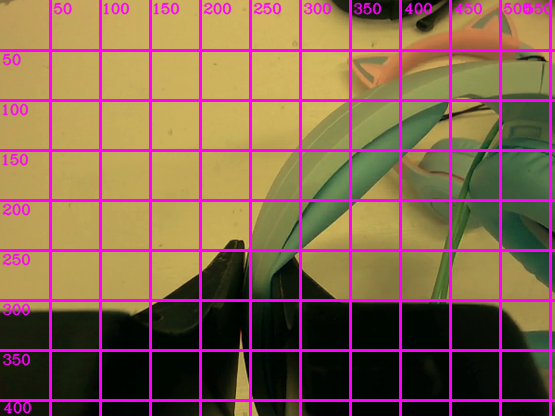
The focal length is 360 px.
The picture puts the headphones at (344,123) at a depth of 10 centimeters.
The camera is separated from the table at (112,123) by 43 centimeters.
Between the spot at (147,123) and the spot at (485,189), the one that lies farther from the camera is the spot at (147,123).
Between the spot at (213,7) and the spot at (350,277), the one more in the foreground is the spot at (350,277).
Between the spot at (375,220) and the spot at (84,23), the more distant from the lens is the spot at (84,23).
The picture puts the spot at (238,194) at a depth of 39 centimeters.
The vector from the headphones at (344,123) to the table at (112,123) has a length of 40 centimeters.
